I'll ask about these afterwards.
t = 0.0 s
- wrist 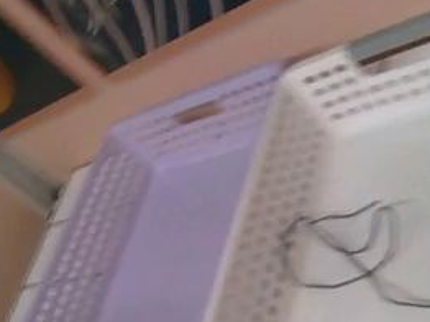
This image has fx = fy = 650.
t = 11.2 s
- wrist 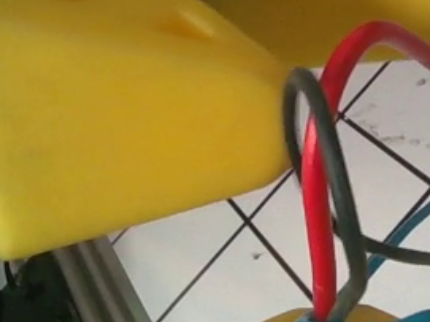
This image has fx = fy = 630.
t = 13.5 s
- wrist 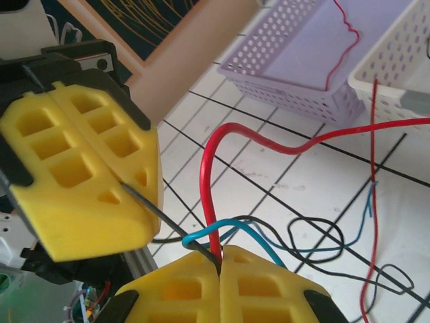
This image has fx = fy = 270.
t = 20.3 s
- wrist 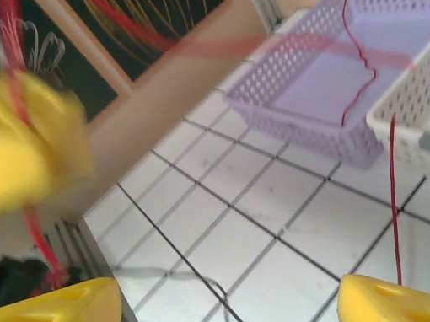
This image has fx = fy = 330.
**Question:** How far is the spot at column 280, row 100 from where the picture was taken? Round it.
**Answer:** 0.59 m

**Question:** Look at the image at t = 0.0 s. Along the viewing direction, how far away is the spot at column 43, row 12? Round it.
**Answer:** 0.72 m

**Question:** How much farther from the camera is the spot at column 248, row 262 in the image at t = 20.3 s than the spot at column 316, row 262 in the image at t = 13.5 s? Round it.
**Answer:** 0.12 m

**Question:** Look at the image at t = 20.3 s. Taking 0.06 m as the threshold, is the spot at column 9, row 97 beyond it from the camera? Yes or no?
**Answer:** yes

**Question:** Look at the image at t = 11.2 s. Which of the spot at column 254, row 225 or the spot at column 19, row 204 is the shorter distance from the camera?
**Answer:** the spot at column 19, row 204

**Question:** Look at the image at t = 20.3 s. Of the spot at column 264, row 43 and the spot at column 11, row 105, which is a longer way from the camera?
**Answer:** the spot at column 264, row 43

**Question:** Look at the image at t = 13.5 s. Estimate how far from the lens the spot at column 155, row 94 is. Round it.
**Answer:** 0.72 m

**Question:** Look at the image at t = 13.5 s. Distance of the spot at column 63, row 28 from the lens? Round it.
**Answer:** 0.57 m

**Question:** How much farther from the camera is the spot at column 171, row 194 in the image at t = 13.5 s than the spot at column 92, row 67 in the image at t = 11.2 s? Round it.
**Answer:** 0.44 m

